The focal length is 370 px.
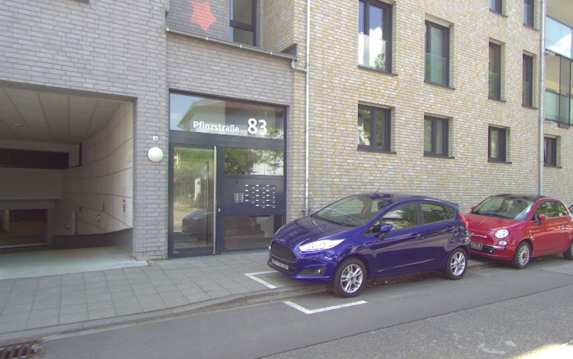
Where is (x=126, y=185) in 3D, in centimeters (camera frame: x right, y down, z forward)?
(-343, 14, 799)

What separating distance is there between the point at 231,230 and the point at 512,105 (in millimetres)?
11204

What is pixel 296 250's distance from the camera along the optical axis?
5405mm

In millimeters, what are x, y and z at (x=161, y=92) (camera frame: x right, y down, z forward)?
(-2428, -1619, 7291)

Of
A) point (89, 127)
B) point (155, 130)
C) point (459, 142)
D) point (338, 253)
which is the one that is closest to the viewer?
point (338, 253)

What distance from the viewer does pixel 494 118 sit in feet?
42.9

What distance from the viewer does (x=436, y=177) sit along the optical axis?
1150 centimetres

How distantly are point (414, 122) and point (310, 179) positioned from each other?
160 inches

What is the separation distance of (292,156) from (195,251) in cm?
305

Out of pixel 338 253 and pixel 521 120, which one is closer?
pixel 338 253

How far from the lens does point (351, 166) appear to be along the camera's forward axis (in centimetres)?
975

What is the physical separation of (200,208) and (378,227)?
558cm

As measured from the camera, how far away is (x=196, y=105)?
9609mm

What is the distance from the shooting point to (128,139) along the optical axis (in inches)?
308

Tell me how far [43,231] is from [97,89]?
2418cm

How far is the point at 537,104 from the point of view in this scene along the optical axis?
47.8 ft

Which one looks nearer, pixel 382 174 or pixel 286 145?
pixel 286 145

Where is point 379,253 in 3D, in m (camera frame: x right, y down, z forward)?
(1.46, 1.10, 5.76)

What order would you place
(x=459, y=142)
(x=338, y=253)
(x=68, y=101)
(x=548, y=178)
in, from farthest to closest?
(x=548, y=178) > (x=459, y=142) > (x=68, y=101) > (x=338, y=253)

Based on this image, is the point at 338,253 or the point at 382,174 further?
the point at 382,174

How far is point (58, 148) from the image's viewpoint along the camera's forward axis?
18.3 meters

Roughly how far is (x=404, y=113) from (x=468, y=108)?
3094 millimetres

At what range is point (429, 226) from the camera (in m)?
6.28
